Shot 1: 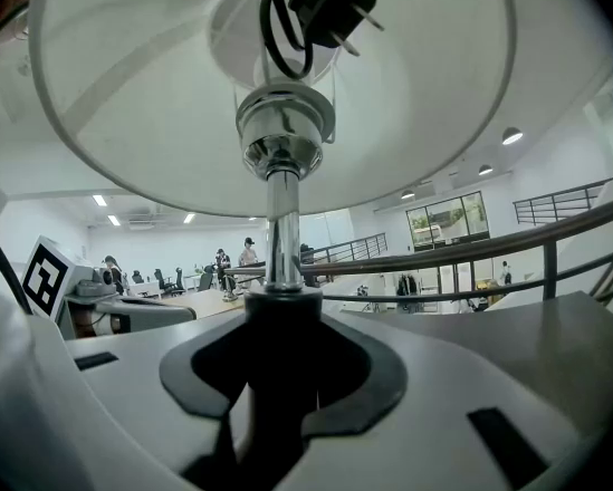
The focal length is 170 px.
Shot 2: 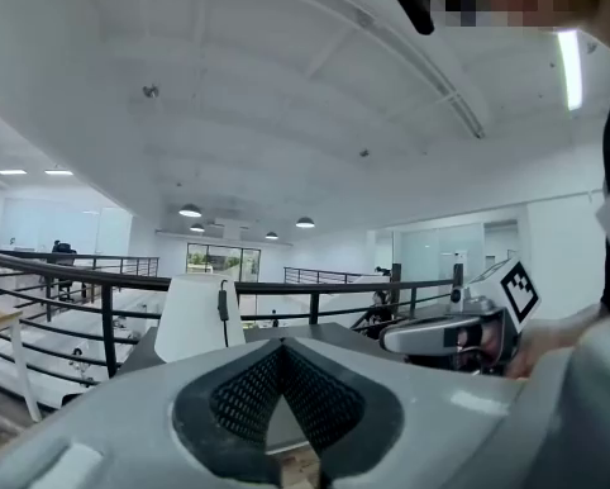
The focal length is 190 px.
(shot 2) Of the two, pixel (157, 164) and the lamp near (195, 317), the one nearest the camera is the lamp near (195, 317).
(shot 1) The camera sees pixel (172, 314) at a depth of 143 mm.
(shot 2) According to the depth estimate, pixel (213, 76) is 2029 mm from the camera.
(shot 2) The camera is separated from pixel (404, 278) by 5631 mm.
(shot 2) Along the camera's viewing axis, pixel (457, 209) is 3142 mm out.
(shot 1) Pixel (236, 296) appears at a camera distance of 1632 mm.
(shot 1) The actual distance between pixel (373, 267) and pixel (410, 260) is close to 204 mm.
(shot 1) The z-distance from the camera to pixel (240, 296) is 1724 mm.
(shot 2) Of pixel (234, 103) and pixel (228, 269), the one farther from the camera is pixel (228, 269).
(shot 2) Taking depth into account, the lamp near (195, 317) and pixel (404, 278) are 6321 mm apart.
